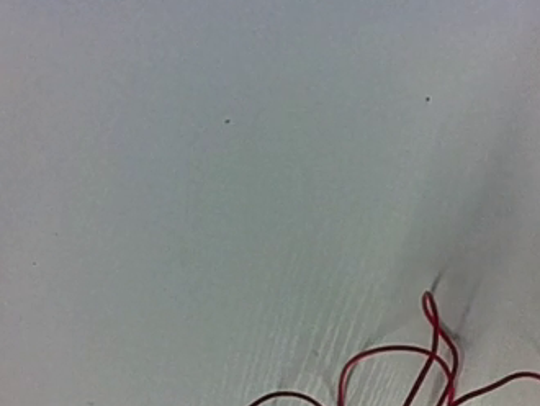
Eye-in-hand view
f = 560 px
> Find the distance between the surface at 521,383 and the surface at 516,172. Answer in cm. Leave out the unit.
8.1
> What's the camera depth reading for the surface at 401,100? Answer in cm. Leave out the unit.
22.8
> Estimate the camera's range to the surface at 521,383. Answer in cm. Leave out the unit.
18.8
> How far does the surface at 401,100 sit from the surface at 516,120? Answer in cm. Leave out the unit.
4.9
